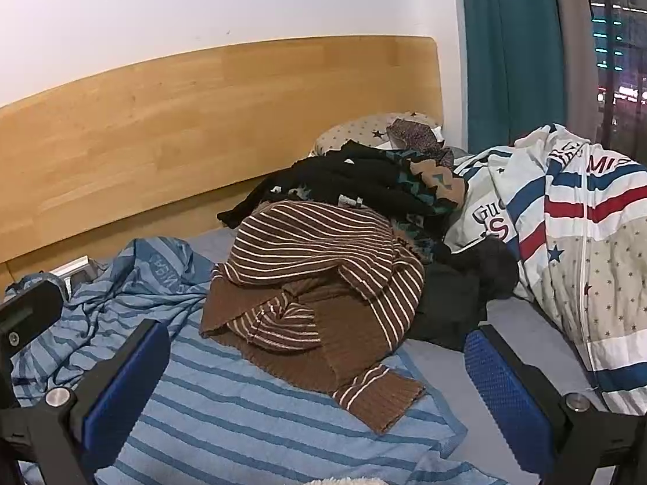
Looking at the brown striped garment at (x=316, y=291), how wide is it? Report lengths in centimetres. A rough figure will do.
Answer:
I'd estimate 31 cm.
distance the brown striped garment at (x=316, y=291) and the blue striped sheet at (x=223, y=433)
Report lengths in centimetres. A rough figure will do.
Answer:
Looks like 26 cm.
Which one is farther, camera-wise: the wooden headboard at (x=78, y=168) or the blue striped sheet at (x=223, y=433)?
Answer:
The wooden headboard is deeper.
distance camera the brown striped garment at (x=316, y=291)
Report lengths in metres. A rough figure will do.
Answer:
I'd say 0.55 m.
